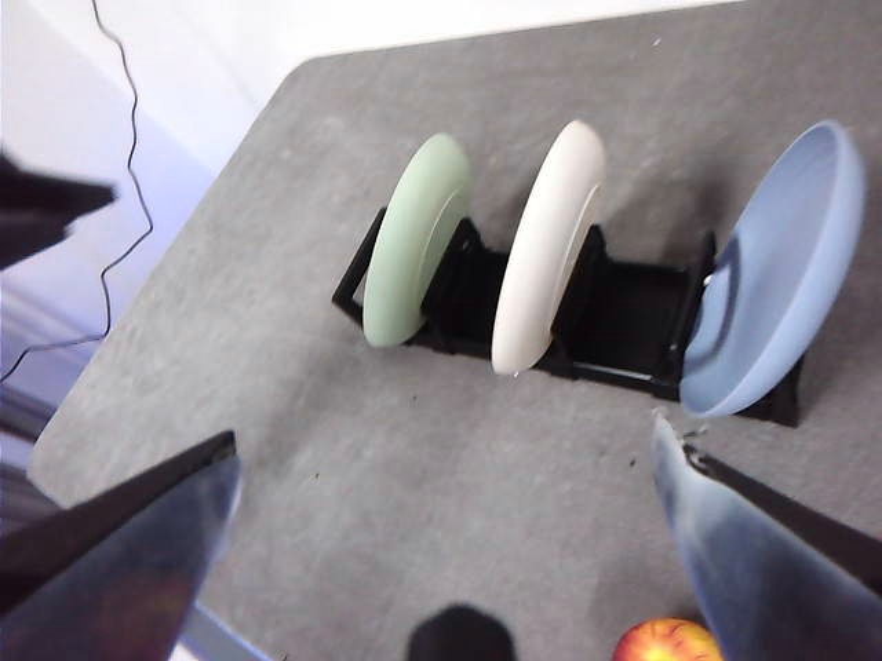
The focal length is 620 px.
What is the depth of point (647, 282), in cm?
53.8
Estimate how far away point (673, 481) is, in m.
0.124
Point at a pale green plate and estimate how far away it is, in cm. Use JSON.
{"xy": [427, 207], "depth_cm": 48.1}
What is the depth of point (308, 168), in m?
0.899
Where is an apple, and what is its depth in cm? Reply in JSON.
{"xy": [666, 639], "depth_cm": 35.3}
